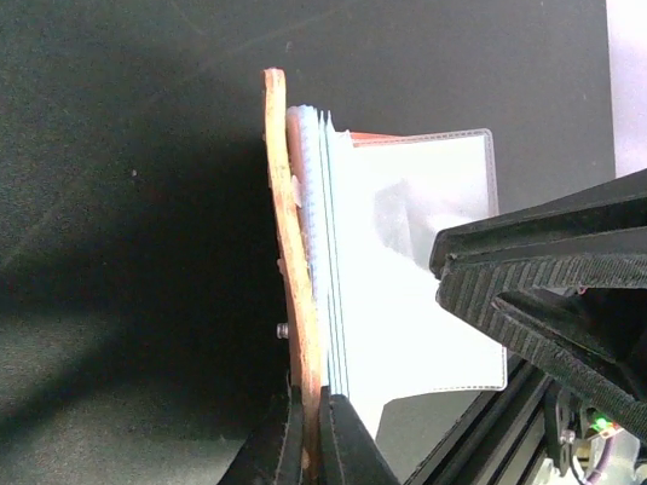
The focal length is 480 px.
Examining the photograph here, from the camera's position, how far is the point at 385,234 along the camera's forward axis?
0.15 meters

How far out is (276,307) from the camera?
149 millimetres

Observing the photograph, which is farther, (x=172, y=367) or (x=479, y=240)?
(x=479, y=240)

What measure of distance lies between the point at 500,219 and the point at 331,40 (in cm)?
8.7

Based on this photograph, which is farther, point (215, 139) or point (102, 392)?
point (215, 139)

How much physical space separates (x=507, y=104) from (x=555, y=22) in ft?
0.49

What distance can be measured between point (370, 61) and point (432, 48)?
0.06 metres

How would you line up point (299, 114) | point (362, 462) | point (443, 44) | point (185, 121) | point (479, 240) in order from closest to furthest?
1. point (362, 462)
2. point (299, 114)
3. point (185, 121)
4. point (479, 240)
5. point (443, 44)

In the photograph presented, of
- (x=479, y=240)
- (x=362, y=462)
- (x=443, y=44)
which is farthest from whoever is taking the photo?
(x=443, y=44)

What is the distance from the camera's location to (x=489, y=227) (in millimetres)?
147

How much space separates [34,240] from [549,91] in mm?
388

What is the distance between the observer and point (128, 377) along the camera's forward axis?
4.38 inches

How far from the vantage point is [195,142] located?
0.13m

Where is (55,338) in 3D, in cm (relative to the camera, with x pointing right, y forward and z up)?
(-5.8, 9.9, -2.1)

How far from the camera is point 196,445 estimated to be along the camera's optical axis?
0.411 ft

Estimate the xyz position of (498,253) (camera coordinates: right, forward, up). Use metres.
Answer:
(0.049, 0.134, -0.003)

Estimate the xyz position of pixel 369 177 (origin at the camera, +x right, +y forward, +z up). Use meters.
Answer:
(0.014, 0.150, 0.020)

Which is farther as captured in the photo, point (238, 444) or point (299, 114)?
point (238, 444)

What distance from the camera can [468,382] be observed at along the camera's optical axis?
17.1cm

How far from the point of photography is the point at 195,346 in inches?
4.96

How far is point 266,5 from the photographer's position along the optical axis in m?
0.15

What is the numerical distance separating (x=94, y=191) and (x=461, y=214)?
114mm

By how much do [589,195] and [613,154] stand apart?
513mm
